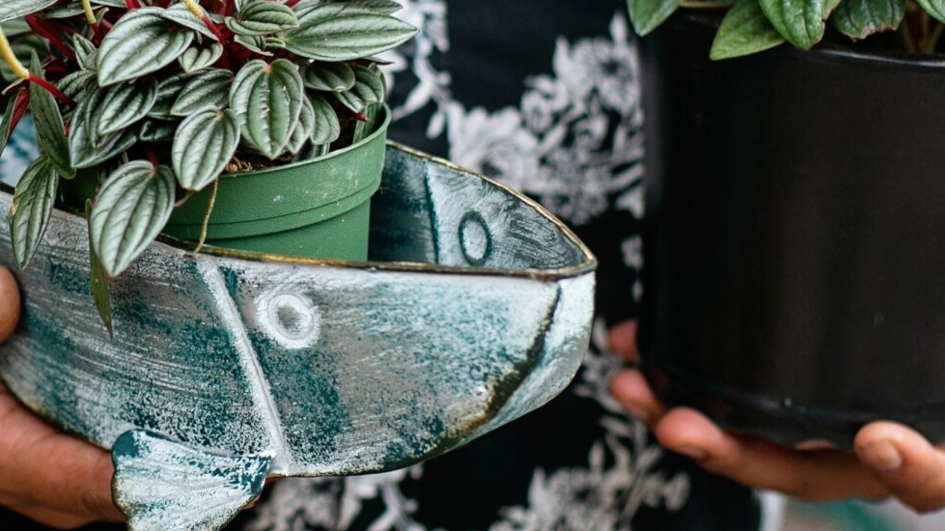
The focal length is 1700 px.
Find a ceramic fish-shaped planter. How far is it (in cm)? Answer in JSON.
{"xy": [178, 313], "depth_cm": 54.0}
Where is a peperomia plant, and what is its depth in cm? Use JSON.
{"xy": [176, 37], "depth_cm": 51.4}
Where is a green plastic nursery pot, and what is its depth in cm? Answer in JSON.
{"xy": [288, 203], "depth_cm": 53.8}
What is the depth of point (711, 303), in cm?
65.7
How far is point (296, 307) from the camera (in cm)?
52.7
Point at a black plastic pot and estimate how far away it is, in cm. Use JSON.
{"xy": [853, 222], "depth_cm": 62.0}
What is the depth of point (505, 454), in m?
0.761
